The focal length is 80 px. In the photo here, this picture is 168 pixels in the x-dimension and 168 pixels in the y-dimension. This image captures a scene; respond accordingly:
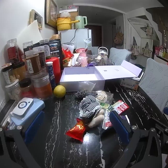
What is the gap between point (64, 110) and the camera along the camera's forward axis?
285 millimetres

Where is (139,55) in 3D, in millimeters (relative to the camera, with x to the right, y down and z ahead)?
(1705, -885, 1872)

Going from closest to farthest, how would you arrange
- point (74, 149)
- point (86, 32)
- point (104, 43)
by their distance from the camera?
point (74, 149) < point (86, 32) < point (104, 43)

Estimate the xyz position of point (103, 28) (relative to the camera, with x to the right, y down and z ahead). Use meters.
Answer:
(1.063, -2.740, 3.132)

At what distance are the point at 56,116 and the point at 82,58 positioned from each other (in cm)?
44.1

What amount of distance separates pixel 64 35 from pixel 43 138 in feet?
4.084

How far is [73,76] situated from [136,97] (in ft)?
1.384

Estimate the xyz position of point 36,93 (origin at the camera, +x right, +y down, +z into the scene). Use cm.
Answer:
(-21.1, 4.1, 30.8)

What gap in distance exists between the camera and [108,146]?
0.165 m

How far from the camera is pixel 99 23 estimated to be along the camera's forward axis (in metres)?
3.072

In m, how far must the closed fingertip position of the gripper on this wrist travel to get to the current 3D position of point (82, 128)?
0.102

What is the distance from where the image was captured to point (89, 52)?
0.752 m

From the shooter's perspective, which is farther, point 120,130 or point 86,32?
point 86,32

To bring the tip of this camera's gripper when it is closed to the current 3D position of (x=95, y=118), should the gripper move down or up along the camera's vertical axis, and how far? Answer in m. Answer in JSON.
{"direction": "down", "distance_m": 0.057}

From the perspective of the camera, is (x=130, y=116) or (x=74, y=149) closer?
(x=74, y=149)

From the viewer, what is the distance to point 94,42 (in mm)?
3632

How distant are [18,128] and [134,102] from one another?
1.370 feet

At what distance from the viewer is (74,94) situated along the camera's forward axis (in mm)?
378

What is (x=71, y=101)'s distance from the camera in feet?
1.091

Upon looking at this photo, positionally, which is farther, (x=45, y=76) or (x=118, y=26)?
(x=118, y=26)

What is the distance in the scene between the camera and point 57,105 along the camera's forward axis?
30.6 cm

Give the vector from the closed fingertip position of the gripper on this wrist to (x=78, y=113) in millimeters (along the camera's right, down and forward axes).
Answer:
(-6, 69, 147)

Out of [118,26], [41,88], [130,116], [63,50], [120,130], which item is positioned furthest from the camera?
[118,26]

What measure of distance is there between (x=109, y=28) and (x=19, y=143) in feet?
12.889

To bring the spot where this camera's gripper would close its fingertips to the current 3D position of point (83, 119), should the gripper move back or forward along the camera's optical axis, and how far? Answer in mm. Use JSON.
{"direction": "forward", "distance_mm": 85}

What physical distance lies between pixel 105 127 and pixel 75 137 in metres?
0.084

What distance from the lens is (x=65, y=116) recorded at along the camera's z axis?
26.2 cm
